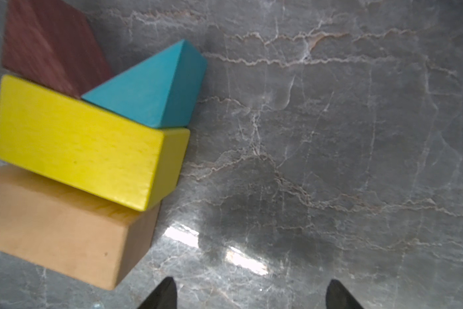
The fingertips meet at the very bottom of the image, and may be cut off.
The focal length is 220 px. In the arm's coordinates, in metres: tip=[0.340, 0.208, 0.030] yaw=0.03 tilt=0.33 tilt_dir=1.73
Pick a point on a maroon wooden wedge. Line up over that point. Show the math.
Maroon wooden wedge: pixel (47, 38)
Going straight down, the gripper lands at: (250, 265)
Offset right in the picture ≈ -0.069 m
Offset up in the picture ≈ 0.092 m
Picture right, in the arm's axes = (cos(yaw), sin(yaw)) = (cos(0.03), sin(0.03)) = (1.000, 0.030)
Picture up, in the arm's axes = (-sin(yaw), cos(yaw)) = (-0.030, 1.000)
Move = offset right × picture right + offset up × picture up = -0.069 × (1.000, 0.030) + 0.092 × (-0.030, 1.000) = (-0.072, 0.090) m
Goal = tip + move = (0.340, 0.208) + (-0.072, 0.090) = (0.268, 0.298) m
Length of the move = √((-0.072)² + 0.090²) = 0.115 m
Lined up already (within 0.02 m)? 0.115 ≥ 0.02, so no
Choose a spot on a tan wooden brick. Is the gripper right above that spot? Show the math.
Tan wooden brick: pixel (53, 223)
Going straight down, the gripper lands at: (250, 265)
Offset right in the picture ≈ -0.075 m
Offset up in the picture ≈ 0.030 m
Picture right, in the arm's axes = (cos(yaw), sin(yaw)) = (cos(0.03), sin(0.03)) = (1.000, 0.030)
Picture up, in the arm's axes = (-sin(yaw), cos(yaw)) = (-0.030, 1.000)
Move = offset right × picture right + offset up × picture up = -0.075 × (1.000, 0.030) + 0.030 × (-0.030, 1.000) = (-0.076, 0.028) m
Goal = tip + move = (0.340, 0.208) + (-0.076, 0.028) = (0.264, 0.236) m
Length of the move = √((-0.076)² + 0.028²) = 0.081 m
Lined up (within 0.02 m)? 0.081 ≥ 0.02, so no
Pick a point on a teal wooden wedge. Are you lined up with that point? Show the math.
Teal wooden wedge: pixel (150, 86)
Going straight down, the gripper lands at: (250, 265)
Offset right in the picture ≈ -0.034 m
Offset up in the picture ≈ 0.077 m
Picture right, in the arm's axes = (cos(yaw), sin(yaw)) = (cos(0.03), sin(0.03)) = (1.000, 0.030)
Picture up, in the arm's axes = (-sin(yaw), cos(yaw)) = (-0.030, 1.000)
Move = offset right × picture right + offset up × picture up = -0.034 × (1.000, 0.030) + 0.077 × (-0.030, 1.000) = (-0.036, 0.076) m
Goal = tip + move = (0.340, 0.208) + (-0.036, 0.076) = (0.304, 0.284) m
Length of the move = √((-0.036)² + 0.076²) = 0.084 m
Lined up (within 0.02 m)? 0.084 ≥ 0.02, so no
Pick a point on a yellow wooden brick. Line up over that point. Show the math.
Yellow wooden brick: pixel (81, 141)
Going straight down, the gripper lands at: (250, 265)
Offset right in the picture ≈ -0.059 m
Offset up in the picture ≈ 0.060 m
Picture right, in the arm's axes = (cos(yaw), sin(yaw)) = (cos(0.03), sin(0.03)) = (1.000, 0.030)
Picture up, in the arm's axes = (-sin(yaw), cos(yaw)) = (-0.030, 1.000)
Move = offset right × picture right + offset up × picture up = -0.059 × (1.000, 0.030) + 0.060 × (-0.030, 1.000) = (-0.061, 0.058) m
Goal = tip + move = (0.340, 0.208) + (-0.061, 0.058) = (0.279, 0.266) m
Length of the move = √((-0.061)² + 0.058²) = 0.084 m
Lined up already (within 0.02 m)? 0.084 ≥ 0.02, so no
